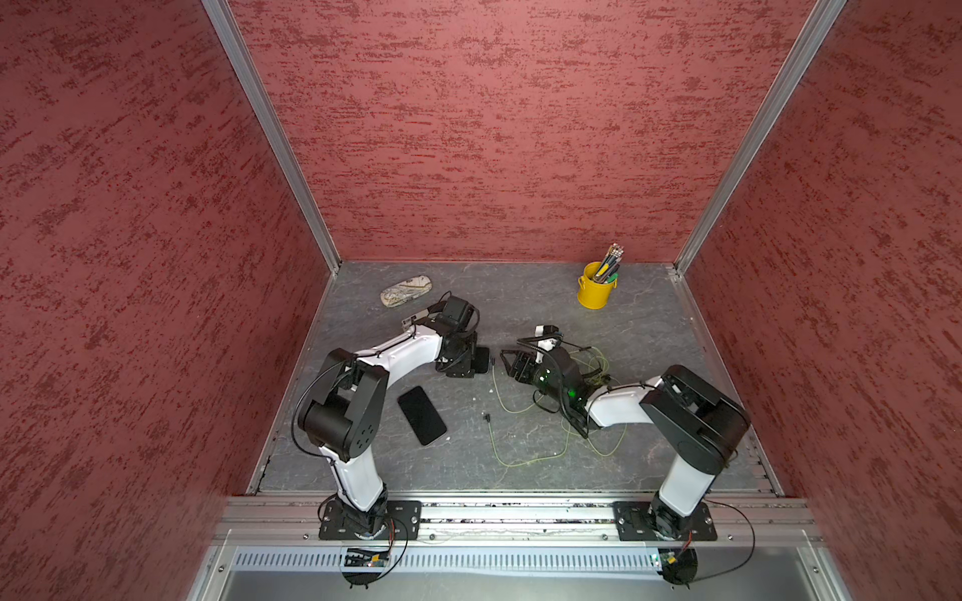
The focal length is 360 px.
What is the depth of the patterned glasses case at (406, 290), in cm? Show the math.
Endpoints: (382, 301), (431, 279)
Actual size ≈ 16.5 cm
Apparent size = √((431 − 382)² + (301 − 279)²) = 54 px
Depth = focal length × actual size / apparent size = 360 × 16.5 / 54 = 110.0 cm
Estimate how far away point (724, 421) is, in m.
0.50
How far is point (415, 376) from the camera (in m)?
0.97
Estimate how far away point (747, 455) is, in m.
0.87
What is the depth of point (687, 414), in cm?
49.6
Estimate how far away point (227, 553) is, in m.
0.72
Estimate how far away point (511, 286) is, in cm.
118.3
